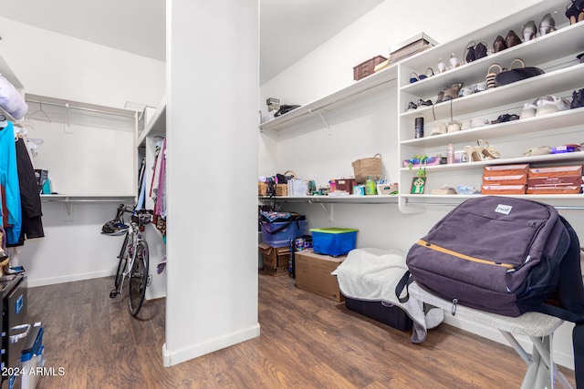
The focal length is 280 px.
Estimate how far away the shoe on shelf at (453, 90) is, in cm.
199.2
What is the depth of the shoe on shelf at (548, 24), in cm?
155.4
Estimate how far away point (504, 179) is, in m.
1.731
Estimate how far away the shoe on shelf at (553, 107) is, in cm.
156.1
